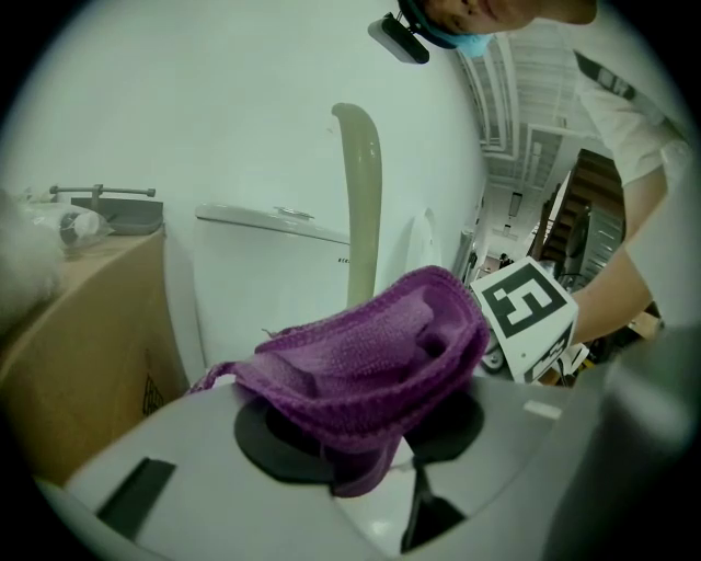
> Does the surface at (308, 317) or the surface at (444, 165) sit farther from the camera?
surface at (444, 165)
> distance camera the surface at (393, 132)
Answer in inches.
24.6
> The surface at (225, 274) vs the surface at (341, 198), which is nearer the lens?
surface at (225, 274)
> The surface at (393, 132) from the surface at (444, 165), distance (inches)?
27.6
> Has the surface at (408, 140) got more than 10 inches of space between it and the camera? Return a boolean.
true
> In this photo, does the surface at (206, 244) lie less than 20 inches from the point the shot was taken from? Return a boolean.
true
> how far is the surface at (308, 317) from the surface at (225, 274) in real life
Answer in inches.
8.9
